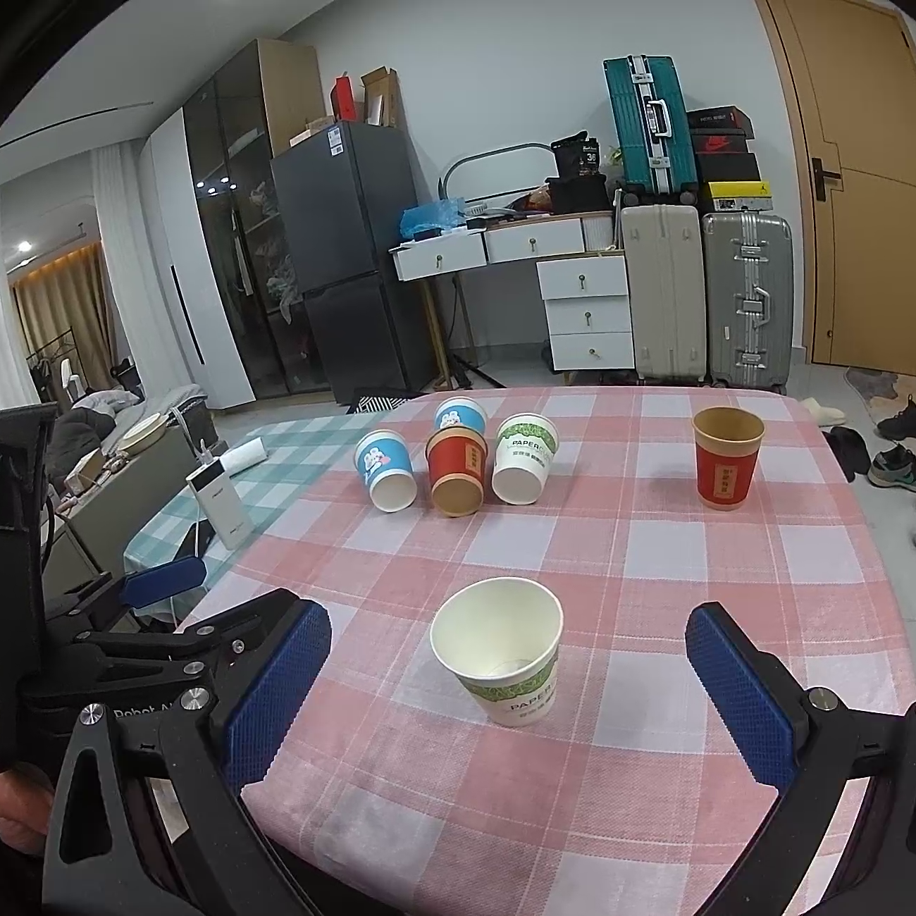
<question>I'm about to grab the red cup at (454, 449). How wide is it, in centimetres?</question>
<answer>6.2</answer>
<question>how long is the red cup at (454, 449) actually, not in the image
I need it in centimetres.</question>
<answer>10.4</answer>
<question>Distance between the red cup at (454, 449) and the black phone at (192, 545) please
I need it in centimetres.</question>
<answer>60.0</answer>
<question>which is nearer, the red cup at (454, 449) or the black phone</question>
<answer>red cup</answer>
